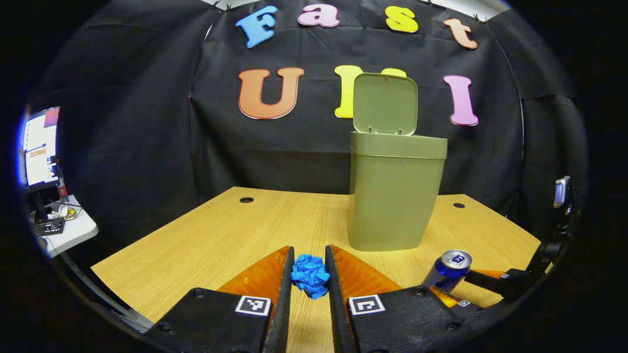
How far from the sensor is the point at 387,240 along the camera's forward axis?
1.191 ft

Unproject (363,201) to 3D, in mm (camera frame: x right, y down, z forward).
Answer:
(93, 55, 349)

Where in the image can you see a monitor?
(40,147)

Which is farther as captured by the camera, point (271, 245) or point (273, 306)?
point (271, 245)

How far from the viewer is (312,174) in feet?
2.66

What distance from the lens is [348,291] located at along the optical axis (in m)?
0.08

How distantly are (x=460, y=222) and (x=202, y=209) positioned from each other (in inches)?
31.56

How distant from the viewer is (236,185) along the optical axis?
0.85 metres

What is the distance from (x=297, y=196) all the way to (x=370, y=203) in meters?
0.37

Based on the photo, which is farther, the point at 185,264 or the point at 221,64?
the point at 221,64

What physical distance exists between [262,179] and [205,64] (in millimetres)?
720

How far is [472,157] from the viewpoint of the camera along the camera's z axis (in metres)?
0.66

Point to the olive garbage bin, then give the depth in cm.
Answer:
(396, 195), 33.0 cm

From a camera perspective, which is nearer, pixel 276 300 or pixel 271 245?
pixel 276 300

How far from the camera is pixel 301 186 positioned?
2.711 ft

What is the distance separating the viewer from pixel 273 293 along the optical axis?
0.08 meters

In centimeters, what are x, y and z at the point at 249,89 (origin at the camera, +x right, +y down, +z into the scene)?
(-28.8, -44.2, 73.7)

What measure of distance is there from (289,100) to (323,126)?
0.20m

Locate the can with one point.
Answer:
(449,269)

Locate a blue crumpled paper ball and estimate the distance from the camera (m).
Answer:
(310, 276), 0.110 m

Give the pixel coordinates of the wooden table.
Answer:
(200,237)

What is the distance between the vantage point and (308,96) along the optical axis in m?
0.75
